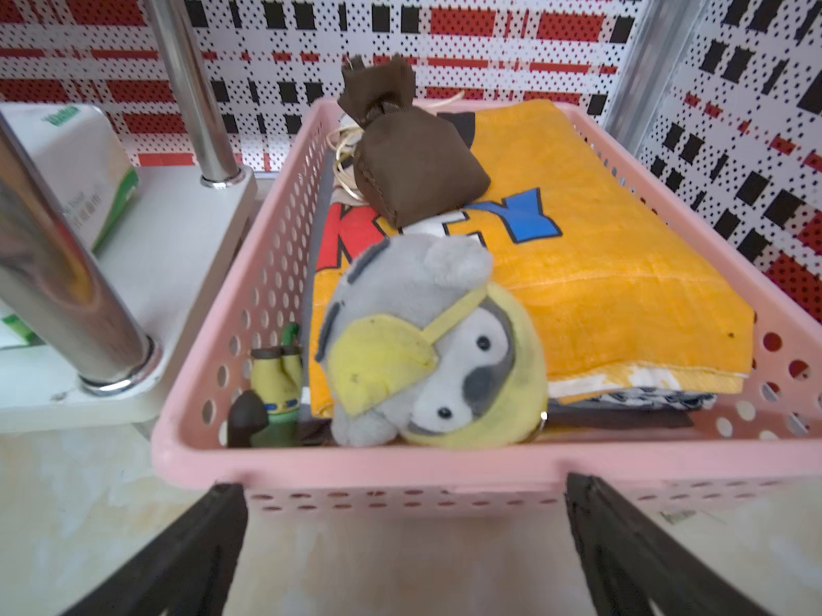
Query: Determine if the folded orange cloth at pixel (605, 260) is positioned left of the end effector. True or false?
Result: False
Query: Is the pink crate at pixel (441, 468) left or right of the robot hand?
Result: Right
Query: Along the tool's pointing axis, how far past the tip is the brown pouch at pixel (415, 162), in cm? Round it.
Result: 16 centimeters
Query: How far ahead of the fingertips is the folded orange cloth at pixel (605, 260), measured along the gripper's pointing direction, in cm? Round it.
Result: 11 centimeters
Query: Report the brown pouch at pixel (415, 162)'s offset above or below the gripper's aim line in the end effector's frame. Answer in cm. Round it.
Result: Up: 7 centimeters
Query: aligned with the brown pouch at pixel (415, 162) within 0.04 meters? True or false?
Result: False
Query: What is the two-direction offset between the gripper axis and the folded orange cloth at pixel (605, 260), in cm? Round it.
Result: Right: 10 centimeters, up: 3 centimeters
